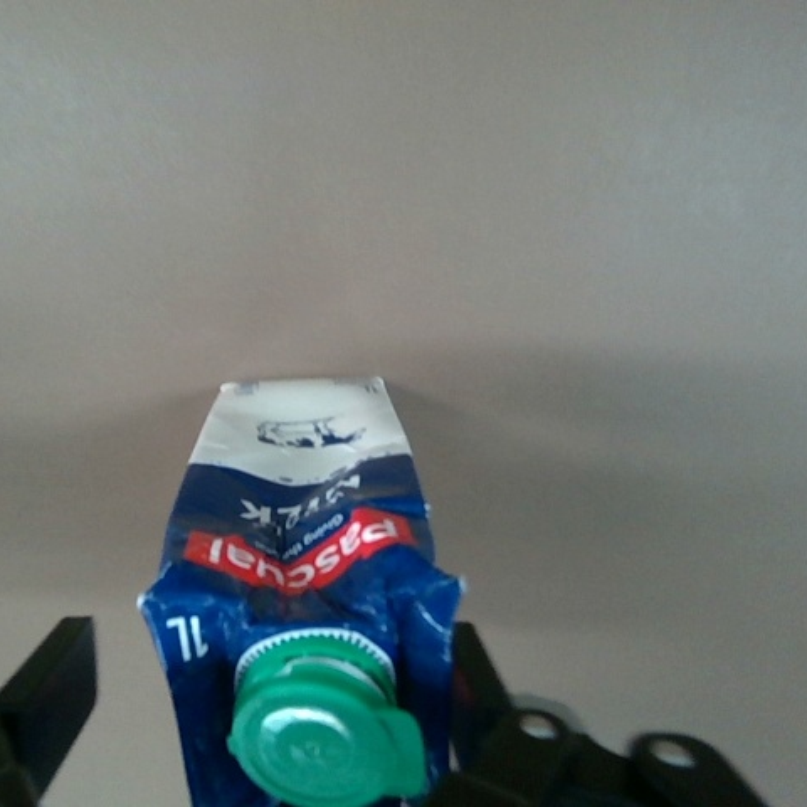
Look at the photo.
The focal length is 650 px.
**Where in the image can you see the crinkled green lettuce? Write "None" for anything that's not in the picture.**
None

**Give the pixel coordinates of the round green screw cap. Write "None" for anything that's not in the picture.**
(316, 720)

